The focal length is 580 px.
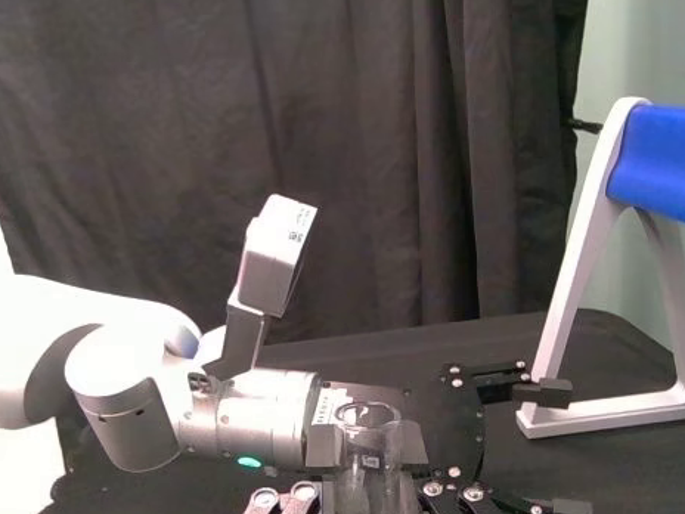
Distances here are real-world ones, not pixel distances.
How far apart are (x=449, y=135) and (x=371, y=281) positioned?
385mm

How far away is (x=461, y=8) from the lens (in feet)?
2.752

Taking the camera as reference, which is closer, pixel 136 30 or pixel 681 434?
pixel 681 434

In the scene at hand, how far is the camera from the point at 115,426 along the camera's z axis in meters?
0.341

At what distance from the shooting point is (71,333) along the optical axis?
1.242ft

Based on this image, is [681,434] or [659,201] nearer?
[659,201]

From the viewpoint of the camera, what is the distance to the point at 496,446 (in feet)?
1.628

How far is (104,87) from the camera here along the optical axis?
116.8 cm

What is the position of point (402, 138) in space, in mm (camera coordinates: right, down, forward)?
(109, -217, 1056)

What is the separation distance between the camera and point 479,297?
0.891 m

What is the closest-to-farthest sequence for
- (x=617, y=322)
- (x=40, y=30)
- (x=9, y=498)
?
1. (x=617, y=322)
2. (x=40, y=30)
3. (x=9, y=498)

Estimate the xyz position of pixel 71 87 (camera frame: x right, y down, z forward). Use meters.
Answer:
(-0.562, -0.351, 1.176)

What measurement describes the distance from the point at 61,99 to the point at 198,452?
1079 millimetres

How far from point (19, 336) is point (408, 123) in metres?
0.804

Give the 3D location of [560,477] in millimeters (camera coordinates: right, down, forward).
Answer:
(166, 169, 452)

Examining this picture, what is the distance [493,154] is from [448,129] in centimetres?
13.8

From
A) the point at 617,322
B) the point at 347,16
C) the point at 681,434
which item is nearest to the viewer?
the point at 681,434

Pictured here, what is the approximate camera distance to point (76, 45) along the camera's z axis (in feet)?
3.760

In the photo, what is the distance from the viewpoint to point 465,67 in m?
0.817

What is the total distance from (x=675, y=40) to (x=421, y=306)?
24.79 inches

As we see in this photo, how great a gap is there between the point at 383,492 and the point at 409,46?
3.119ft

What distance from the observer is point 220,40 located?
1.104 m

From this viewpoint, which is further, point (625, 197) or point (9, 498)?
point (9, 498)
